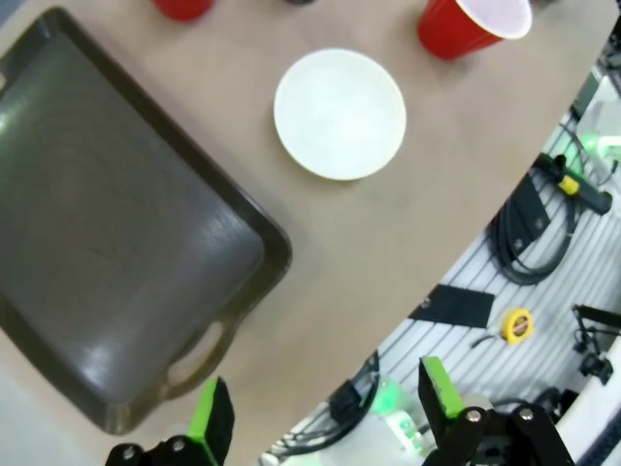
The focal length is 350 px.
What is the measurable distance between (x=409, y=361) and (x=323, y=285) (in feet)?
0.887

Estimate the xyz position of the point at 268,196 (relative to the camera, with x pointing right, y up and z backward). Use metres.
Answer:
(-0.039, 0.039, -0.322)

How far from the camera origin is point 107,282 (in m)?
0.300

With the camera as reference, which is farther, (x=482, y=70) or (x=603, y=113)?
(x=603, y=113)

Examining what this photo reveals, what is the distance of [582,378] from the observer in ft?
1.929

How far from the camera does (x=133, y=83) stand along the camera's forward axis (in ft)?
0.873

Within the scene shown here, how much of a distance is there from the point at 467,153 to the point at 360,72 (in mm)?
156

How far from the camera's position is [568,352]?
1.905ft

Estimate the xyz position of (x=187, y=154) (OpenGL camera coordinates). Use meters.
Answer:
(-0.111, 0.076, -0.300)

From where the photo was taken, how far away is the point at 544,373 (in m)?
0.574

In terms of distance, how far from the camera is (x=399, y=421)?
48.2 cm

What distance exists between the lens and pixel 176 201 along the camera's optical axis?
0.307 metres

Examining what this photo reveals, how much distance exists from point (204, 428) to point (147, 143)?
0.276m

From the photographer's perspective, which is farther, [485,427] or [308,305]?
[308,305]

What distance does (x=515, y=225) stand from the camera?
0.518 m

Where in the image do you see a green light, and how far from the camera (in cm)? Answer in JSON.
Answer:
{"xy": [387, 396], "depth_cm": 49.9}

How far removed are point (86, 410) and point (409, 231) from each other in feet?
1.282

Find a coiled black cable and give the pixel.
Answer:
(529, 234)

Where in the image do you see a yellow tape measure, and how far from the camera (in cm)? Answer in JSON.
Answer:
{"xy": [516, 325], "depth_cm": 53.1}

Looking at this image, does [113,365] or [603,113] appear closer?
[113,365]
